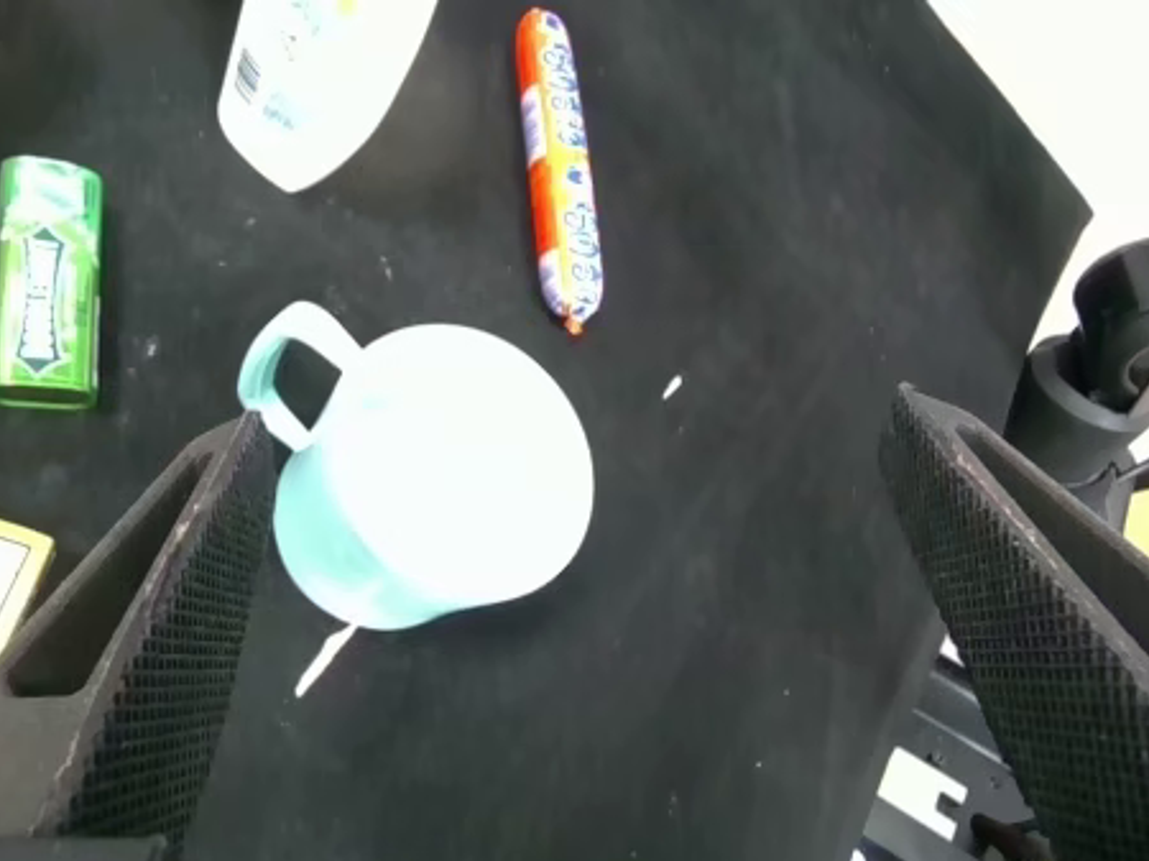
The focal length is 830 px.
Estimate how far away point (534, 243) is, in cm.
38.0
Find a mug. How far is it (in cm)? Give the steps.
Location: (437, 476)
Endpoints: (392, 334), (461, 609)
Apparent size = √((461 − 392)² + (609 − 334)²) = 284 px
Real size ≈ 7.5 cm
Distance from the camera = focal length × real size ÷ apparent size = 830 × 7.5 ÷ 284 = 21.9 cm
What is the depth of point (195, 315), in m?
0.294
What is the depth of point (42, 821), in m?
0.064
